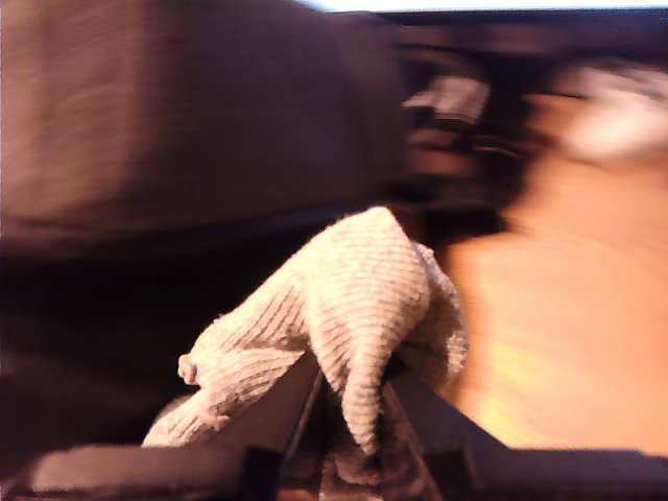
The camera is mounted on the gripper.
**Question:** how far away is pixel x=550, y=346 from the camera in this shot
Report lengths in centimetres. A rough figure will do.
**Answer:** 35 cm

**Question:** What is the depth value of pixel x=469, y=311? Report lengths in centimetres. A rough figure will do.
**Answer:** 38 cm

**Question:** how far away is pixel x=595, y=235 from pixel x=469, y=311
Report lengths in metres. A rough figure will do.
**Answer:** 0.13 m

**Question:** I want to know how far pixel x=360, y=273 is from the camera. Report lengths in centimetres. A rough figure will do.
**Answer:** 11 cm

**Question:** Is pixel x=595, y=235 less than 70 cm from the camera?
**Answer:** yep

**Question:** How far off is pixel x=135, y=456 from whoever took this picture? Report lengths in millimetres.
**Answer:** 56 mm

